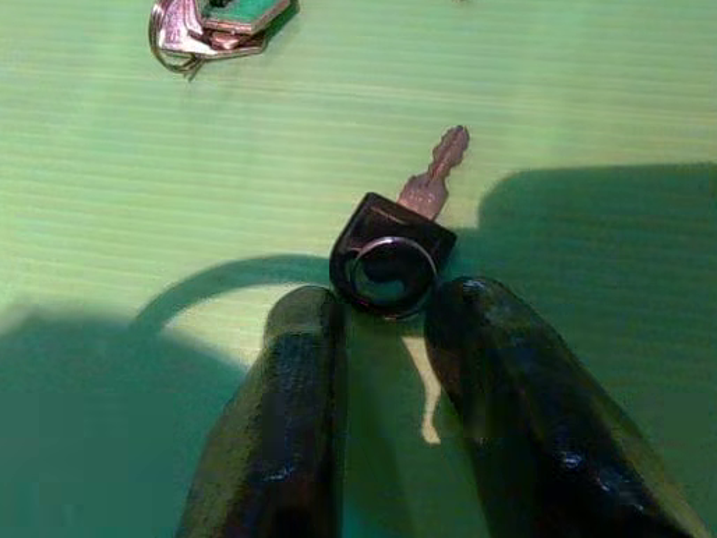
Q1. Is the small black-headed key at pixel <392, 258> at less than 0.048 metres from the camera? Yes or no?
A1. No.

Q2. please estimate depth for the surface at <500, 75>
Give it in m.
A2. Approx. 0.114 metres.

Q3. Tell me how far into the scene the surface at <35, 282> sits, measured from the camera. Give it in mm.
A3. Approx. 117 millimetres.

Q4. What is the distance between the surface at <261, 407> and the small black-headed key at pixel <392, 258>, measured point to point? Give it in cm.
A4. Approx. 4.7 centimetres.

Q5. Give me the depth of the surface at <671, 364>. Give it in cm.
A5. Approx. 9.7 centimetres.

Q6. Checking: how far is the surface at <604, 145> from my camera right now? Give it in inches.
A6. Approx. 4.3 inches.

